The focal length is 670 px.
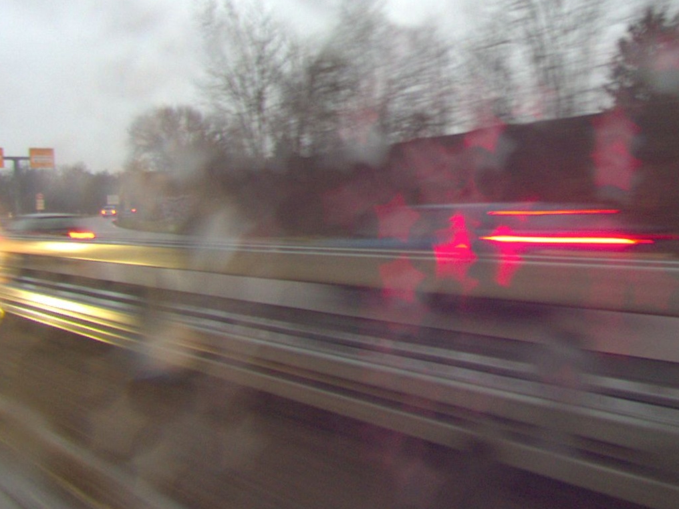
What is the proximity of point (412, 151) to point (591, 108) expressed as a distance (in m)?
12.7

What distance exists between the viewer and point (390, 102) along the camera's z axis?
36.9m

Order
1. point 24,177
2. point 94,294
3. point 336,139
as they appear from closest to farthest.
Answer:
point 94,294 → point 336,139 → point 24,177

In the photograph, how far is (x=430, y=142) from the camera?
3616 centimetres

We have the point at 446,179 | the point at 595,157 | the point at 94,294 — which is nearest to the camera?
the point at 94,294

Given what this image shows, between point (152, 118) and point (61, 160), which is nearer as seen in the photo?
point (61, 160)

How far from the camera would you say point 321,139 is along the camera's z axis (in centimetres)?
3970

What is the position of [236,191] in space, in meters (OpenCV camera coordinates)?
(-6.62, -4.15, 45.79)

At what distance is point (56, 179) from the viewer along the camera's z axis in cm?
7097

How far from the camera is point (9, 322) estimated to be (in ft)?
32.0

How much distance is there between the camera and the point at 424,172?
1187 inches

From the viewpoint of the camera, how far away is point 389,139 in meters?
31.6

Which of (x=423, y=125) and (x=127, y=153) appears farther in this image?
(x=127, y=153)

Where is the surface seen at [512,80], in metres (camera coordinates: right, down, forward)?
(6.43, -6.33, 23.93)

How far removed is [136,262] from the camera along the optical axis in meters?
5.98

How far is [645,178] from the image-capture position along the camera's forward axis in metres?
22.3

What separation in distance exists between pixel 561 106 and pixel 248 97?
67.6 ft

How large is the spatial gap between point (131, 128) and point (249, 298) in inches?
2593

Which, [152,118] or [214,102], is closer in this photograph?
[214,102]

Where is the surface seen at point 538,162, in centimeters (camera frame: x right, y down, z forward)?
(887, -397, 2865)

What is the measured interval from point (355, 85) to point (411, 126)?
4808 millimetres

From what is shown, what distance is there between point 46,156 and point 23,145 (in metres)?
2.23

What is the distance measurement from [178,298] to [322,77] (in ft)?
74.5
